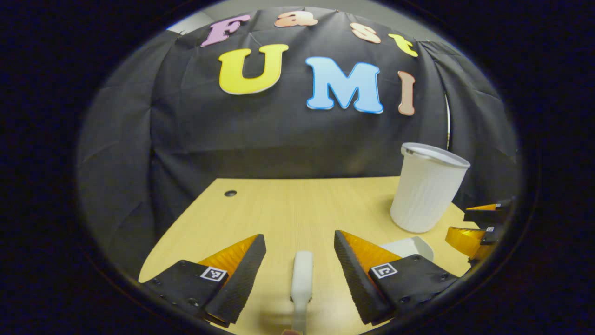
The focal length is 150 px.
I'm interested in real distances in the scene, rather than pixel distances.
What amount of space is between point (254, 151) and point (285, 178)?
182 mm

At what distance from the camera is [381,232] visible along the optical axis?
0.326 meters

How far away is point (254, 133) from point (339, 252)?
1.761 ft

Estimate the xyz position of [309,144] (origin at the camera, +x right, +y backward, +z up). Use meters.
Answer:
(0.049, -0.560, 0.108)

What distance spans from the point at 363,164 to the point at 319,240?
0.422 m

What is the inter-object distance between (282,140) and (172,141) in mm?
558

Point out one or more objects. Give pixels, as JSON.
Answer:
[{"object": "wooden desktop", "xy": [288, 204]}, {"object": "small white broom", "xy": [302, 279]}, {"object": "dustpan", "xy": [409, 246]}, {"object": "bin", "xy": [427, 190]}]

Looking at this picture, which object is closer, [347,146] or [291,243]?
[291,243]

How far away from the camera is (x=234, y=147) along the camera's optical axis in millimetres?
556

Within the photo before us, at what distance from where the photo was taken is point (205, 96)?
0.469 m

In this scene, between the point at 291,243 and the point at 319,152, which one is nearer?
the point at 291,243

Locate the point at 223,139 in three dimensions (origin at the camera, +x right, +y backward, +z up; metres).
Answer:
(-0.301, -0.547, 0.137)

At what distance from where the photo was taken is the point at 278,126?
1.749ft

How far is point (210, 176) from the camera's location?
0.602m

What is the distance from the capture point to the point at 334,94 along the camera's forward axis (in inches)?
18.56

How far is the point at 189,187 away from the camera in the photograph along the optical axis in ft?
2.016

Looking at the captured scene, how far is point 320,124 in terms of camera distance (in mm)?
533

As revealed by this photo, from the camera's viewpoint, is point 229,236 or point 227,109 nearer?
point 229,236
